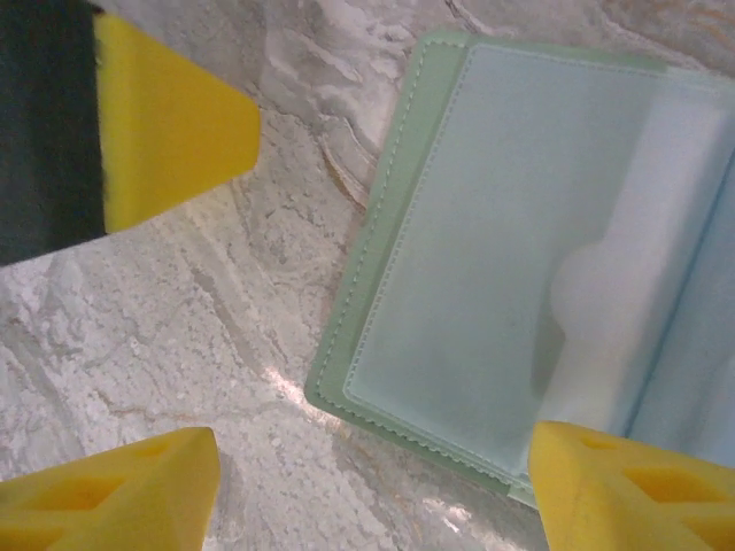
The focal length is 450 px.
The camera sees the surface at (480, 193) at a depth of 0.119 m.
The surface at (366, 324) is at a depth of 0.128 m.
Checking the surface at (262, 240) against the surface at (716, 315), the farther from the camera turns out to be the surface at (262, 240).
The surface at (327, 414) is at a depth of 0.130 m.
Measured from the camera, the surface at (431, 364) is 0.120 m away.
